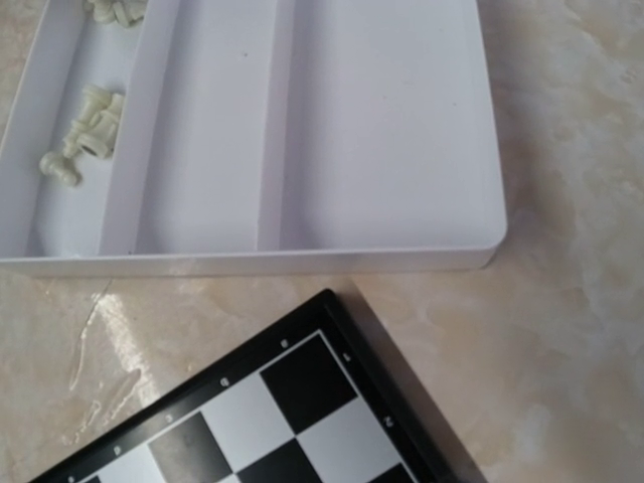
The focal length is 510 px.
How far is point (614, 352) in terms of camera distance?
202 mm

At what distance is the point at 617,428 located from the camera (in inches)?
7.60

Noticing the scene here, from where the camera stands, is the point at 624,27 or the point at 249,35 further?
the point at 249,35

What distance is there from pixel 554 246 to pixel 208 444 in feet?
0.585

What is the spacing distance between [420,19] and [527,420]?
0.214 m

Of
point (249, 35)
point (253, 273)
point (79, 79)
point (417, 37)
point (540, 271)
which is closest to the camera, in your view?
point (540, 271)

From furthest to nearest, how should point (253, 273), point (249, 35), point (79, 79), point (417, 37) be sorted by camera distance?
point (79, 79) → point (249, 35) → point (417, 37) → point (253, 273)

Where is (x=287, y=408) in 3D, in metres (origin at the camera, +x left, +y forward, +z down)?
(0.013, 0.211, 0.070)

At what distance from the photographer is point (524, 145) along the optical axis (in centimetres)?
23.9

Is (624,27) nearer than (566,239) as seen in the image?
No

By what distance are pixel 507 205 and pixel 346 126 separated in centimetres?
9.0

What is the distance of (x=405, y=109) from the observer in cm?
25.7

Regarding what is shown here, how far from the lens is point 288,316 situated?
22.4 centimetres

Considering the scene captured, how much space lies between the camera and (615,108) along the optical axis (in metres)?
0.234

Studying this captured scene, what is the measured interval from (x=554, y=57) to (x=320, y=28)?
0.131 metres

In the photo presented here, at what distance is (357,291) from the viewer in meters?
0.236

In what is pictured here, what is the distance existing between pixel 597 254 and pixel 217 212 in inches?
7.33

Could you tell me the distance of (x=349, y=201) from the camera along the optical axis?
24.9 centimetres

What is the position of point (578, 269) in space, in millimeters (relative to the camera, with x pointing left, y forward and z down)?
(-118, 216, 12)

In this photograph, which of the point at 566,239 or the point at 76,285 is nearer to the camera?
the point at 566,239

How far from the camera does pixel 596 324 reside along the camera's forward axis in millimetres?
208

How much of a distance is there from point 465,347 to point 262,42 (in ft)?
0.667

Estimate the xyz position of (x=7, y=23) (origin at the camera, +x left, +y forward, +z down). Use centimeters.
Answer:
(25.3, 36.3, -17.8)
